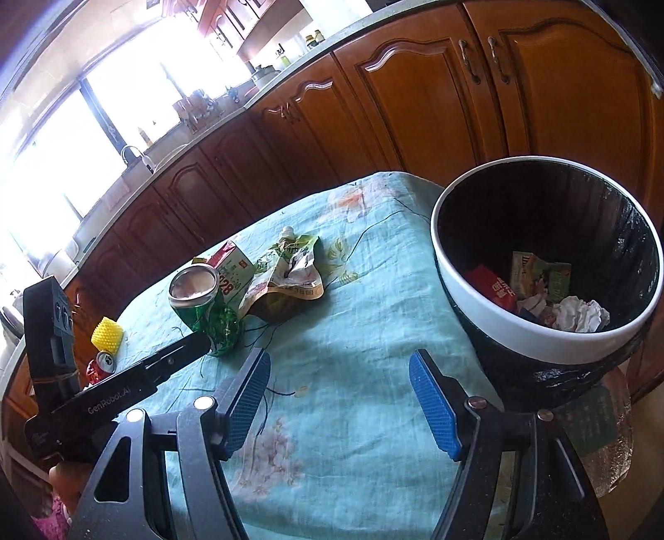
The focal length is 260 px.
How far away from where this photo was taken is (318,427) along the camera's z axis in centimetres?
14.2

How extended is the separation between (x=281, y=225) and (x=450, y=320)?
0.29 meters

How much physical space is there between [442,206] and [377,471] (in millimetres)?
195

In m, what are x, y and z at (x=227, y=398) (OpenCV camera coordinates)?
(-0.039, 0.040, 0.078)

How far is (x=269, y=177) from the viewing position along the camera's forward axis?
1.49 metres

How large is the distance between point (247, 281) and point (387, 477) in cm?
26.2

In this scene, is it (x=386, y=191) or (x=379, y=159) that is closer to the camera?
(x=386, y=191)

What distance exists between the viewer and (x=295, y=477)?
123 millimetres

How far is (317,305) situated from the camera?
0.21 m

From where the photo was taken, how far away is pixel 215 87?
135.8cm

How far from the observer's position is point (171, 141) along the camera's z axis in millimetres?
1373

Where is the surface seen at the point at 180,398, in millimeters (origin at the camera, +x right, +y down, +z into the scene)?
(-170, 124, 220)

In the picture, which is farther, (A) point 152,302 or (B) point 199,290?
(A) point 152,302

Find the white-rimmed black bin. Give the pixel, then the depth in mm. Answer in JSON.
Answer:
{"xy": [527, 332], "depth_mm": 101}

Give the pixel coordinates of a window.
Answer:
[62,124]

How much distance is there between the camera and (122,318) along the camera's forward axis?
0.57 m

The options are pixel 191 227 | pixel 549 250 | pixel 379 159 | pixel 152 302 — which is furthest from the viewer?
pixel 191 227

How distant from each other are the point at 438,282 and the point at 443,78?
0.59m

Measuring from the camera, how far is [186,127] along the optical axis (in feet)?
4.53
